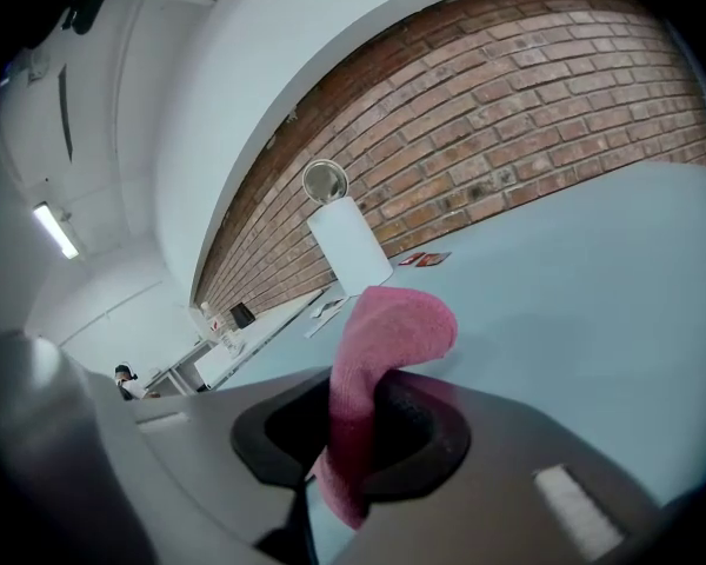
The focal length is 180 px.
### Could you check which is nearer to the camera, point (492, 174) or point (226, 344)? Tell me briefly.
point (492, 174)

### how much deeper in the frame is point (257, 313) than point (494, 139)
(in inches) Tell me briefly.
40.3 inches more distance.

### Farther one, point (224, 181) or point (454, 174)? Answer in a sentence.
It's point (224, 181).

### How distant is point (494, 139) from point (224, 181)? (in inches) Answer in a sentence.
It's about 40.8 inches.

### Quick sanity check: point (246, 304) more than 20 inches out from the camera?
yes

### How far is point (226, 344) located from point (492, 174)? (in inches) Tell me briefly.
Around 42.0 inches, point to point.

### If you stretched a string from point (257, 313) straight to point (246, 304), how long would it be? (in inches) Tell me briefly.
5.6 inches or so.

